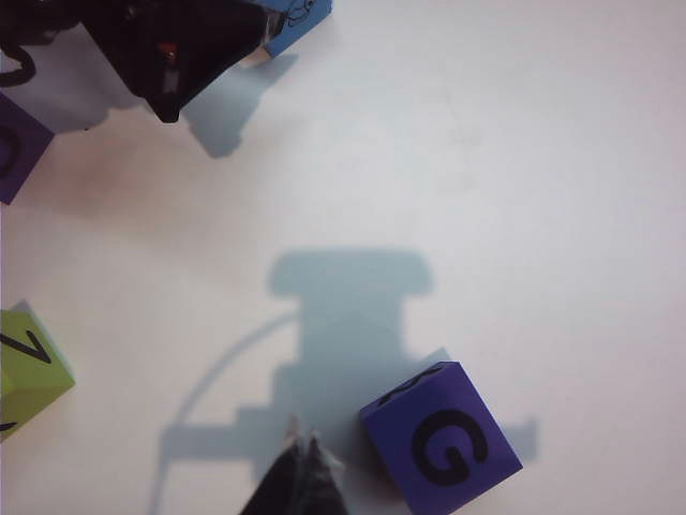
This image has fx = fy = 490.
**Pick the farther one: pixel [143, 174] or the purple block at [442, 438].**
pixel [143, 174]

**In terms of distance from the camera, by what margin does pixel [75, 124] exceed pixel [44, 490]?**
around 4.4 cm

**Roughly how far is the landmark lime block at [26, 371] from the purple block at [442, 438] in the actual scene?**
around 19.8 cm

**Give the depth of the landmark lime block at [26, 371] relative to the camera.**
around 23.5 cm

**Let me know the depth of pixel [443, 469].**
around 20.7 cm

